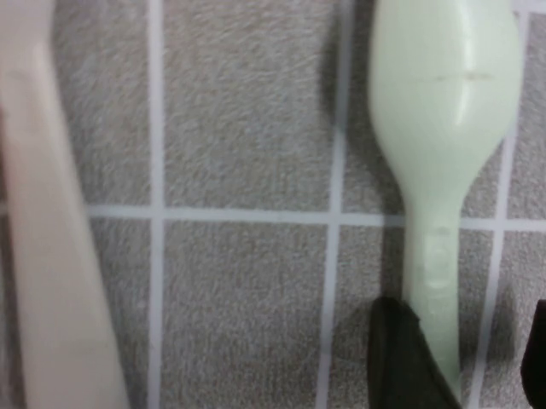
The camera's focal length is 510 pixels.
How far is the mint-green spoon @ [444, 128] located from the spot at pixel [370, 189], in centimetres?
2.2
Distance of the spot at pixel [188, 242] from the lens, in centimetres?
11.4
